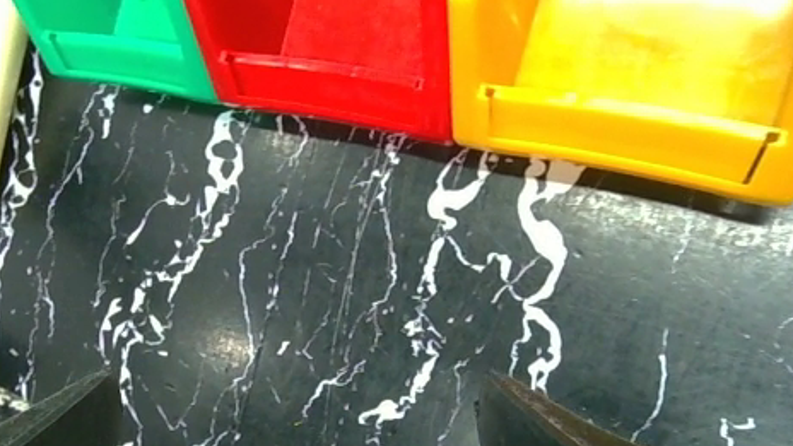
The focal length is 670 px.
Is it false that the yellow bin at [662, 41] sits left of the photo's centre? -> Yes
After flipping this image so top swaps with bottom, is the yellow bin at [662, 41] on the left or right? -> Right
